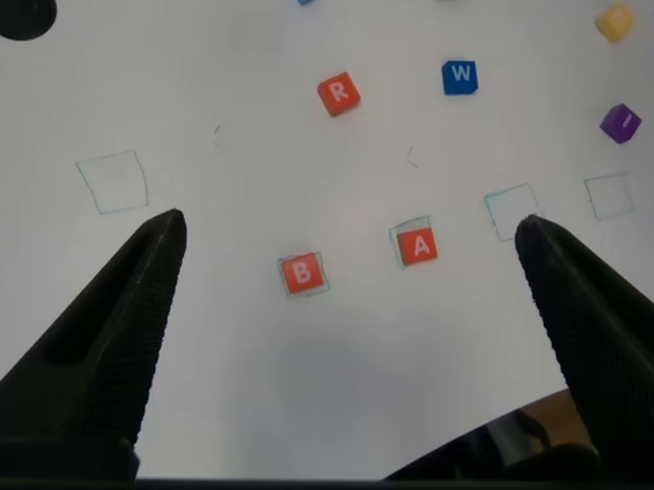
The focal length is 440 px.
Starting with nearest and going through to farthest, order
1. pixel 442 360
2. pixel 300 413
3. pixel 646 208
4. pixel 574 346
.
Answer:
1. pixel 574 346
2. pixel 300 413
3. pixel 442 360
4. pixel 646 208

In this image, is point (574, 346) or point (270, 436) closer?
point (574, 346)

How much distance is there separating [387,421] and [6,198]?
380 millimetres

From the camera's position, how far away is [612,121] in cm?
47.4

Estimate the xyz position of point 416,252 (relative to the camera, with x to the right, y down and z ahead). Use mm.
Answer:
(82, 7, 409)

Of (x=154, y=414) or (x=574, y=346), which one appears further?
(x=154, y=414)

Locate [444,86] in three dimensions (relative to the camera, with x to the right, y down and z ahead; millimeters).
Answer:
(118, -159, 443)

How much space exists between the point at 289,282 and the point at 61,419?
1.046 ft

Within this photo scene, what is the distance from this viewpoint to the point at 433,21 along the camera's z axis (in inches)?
17.83

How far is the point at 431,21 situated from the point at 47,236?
417 millimetres

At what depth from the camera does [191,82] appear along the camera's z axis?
15.48 inches

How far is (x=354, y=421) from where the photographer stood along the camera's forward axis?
0.396 metres

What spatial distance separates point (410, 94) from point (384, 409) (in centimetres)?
30.3

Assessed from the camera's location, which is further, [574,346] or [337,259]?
[337,259]

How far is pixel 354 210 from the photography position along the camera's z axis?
41.5 cm

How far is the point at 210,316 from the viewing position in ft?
1.239

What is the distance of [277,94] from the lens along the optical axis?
0.410 m

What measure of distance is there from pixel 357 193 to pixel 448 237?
3.95 inches

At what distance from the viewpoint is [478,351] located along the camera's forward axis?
0.429 meters

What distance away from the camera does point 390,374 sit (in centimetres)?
40.8

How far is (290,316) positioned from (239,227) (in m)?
0.091

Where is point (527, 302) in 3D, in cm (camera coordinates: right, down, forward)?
(20.1, 5.8, 44.6)

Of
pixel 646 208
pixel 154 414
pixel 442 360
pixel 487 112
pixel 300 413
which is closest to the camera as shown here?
pixel 154 414
